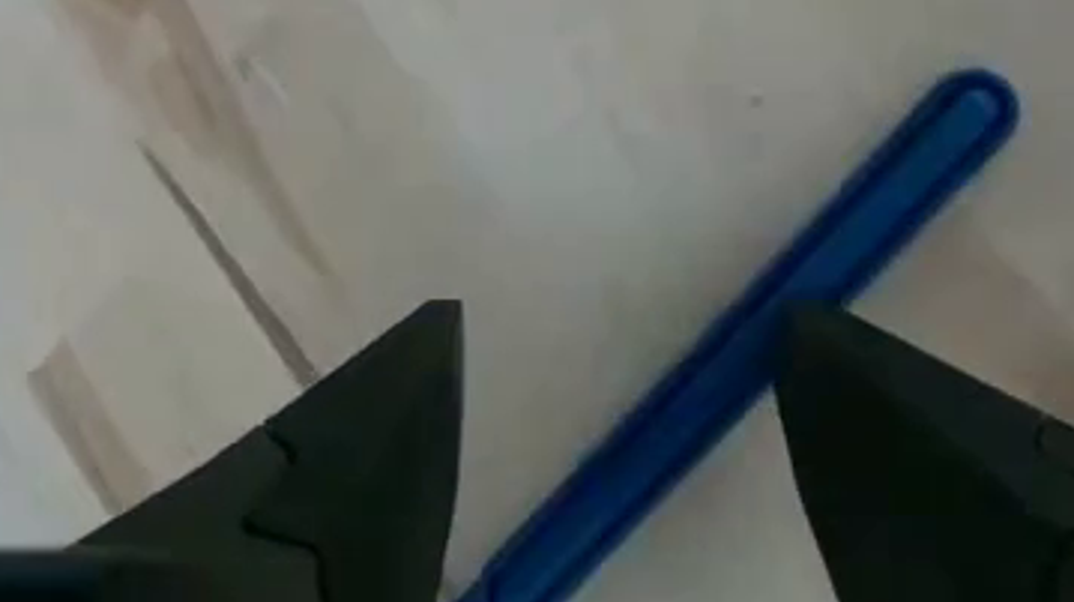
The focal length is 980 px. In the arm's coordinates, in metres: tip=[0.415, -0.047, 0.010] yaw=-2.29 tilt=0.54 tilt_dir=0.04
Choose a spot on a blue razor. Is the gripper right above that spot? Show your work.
Blue razor: pixel (797, 265)
Where the gripper would land: (682, 332)
Error right in the picture ≈ 0.015 m
Error up in the picture ≈ 0.009 m
Picture right, in the arm's axes = (cos(yaw), sin(yaw)) = (cos(-2.29), sin(-2.29)) = (-0.659, -0.752)
Picture up, in the arm's axes = (-sin(yaw), cos(yaw)) = (0.752, -0.659)
Move = error right * picture right + error up * picture up = 0.015 * (-0.659, -0.752) + 0.009 * (0.752, -0.659) = (-0.003, -0.017) m
Goal = tip + move = (0.415, -0.047) + (-0.003, -0.017) = (0.412, -0.064) m
Distance to move = sqrt((-0.003)^2 + (-0.017)^2) = 0.017 m
Lined up (within 0.02 m)? 0.017 < 0.02, so yes
